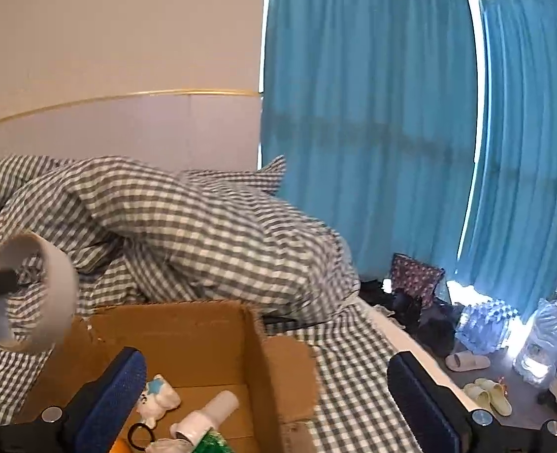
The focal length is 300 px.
Between the point at x=414, y=285 and the point at x=214, y=90, the one lying at greater depth is the point at x=414, y=285.
The real-world distance between the point at x=399, y=444 and the point at x=414, y=285 is approximately 167cm.
A string stretched from the point at x=310, y=117 to the point at x=47, y=152 would measure 132cm.
